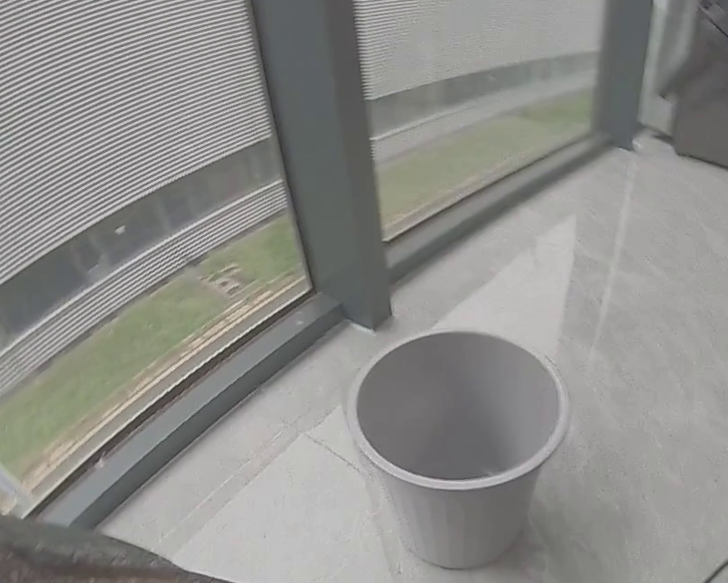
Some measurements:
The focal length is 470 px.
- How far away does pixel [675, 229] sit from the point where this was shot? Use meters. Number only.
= 1.202
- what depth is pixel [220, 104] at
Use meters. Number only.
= 0.756
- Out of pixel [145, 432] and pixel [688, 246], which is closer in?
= pixel [145, 432]
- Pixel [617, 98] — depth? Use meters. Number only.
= 1.613
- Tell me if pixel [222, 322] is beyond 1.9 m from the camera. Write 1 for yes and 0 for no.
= 0
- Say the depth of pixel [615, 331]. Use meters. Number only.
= 0.873
